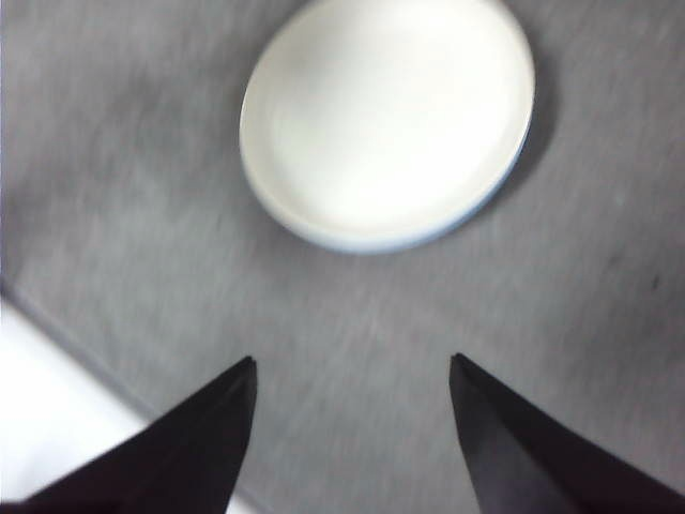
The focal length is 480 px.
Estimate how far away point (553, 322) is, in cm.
28.6
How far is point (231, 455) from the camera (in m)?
0.104
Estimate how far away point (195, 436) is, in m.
0.085
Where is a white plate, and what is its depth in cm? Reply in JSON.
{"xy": [386, 115], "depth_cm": 35.2}
